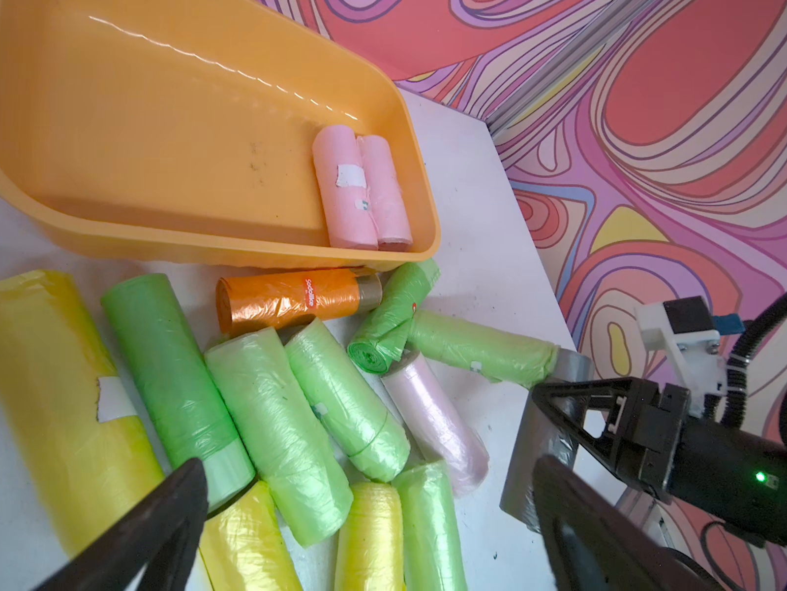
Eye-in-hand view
<question>how much distance between gripper fingers and the white label @ (x=116, y=407)
1. 0.17 metres
2. 0.10 metres</question>
<answer>1</answer>
<question>What is the distance that the fingertips are from the yellow roll @ (x=248, y=559)?
1. 0.08 metres
2. 0.22 metres
3. 0.11 metres
4. 0.16 metres</question>
<answer>4</answer>
